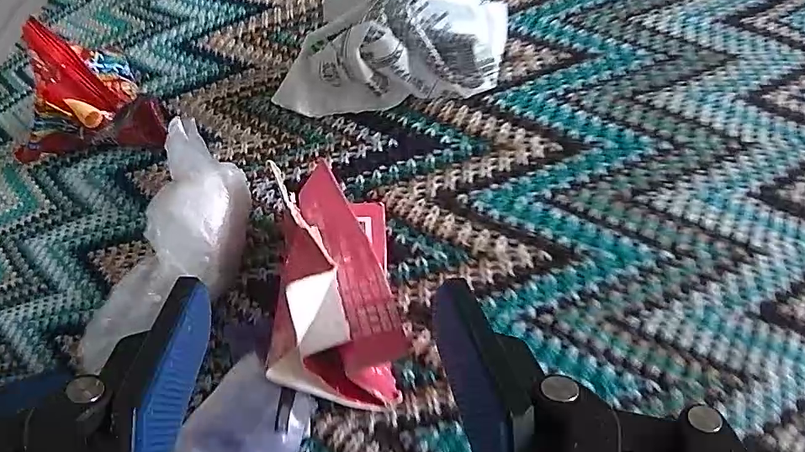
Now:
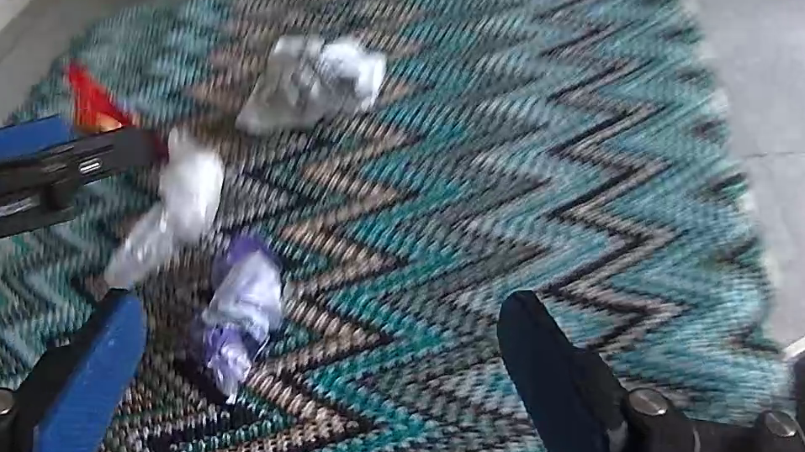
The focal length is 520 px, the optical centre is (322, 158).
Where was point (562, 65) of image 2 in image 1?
[756, 41]
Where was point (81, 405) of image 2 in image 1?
on the gripper
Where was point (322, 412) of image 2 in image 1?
out of view
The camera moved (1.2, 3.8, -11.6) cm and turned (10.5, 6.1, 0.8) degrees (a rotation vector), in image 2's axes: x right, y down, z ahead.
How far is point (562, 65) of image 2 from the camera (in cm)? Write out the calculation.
Same point in image 1: (756, 41)
Lens distortion: too large to triangulate
Depth by eye ≈ 29.6 cm
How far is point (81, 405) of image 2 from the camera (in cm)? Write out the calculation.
Same point in image 1: it moves with the camera, so can't triangulate
Depth by eye ≈ 7.9 cm
